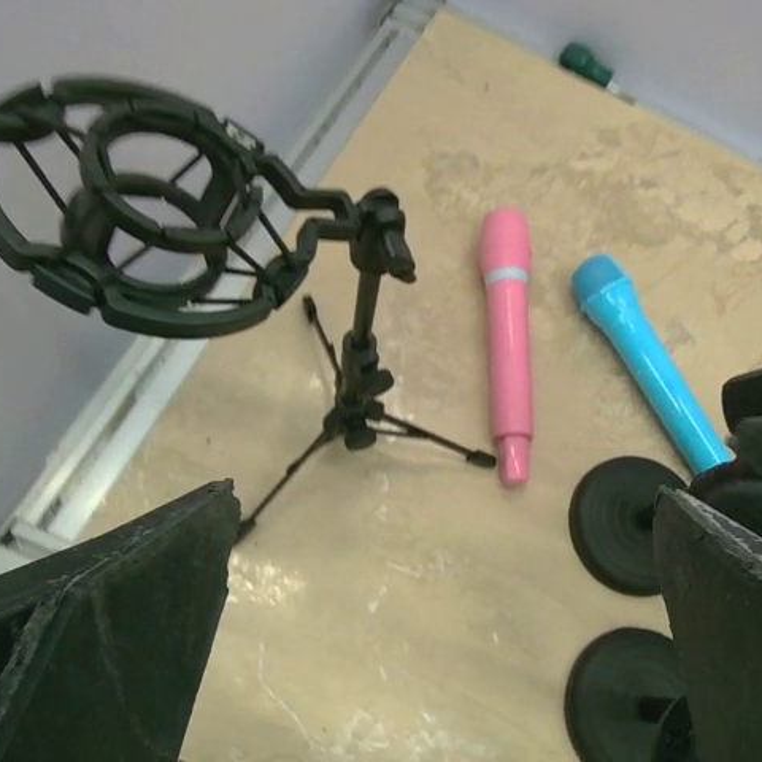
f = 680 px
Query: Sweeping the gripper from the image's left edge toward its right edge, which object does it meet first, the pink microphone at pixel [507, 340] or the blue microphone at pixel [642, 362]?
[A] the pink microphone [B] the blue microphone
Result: A
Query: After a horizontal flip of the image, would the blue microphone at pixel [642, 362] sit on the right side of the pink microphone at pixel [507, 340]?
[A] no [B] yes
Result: A
